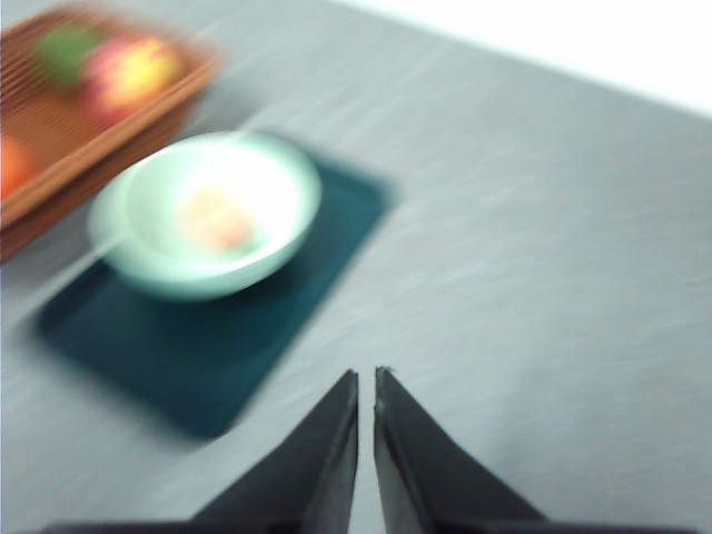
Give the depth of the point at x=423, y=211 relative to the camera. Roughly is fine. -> About 0.45 m
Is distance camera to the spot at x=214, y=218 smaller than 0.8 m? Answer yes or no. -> Yes
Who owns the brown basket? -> I can't tell from the photo who owns it.
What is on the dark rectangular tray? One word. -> Bowl
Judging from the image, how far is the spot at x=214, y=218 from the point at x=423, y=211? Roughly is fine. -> About 0.18 m
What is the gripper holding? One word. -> Nothing
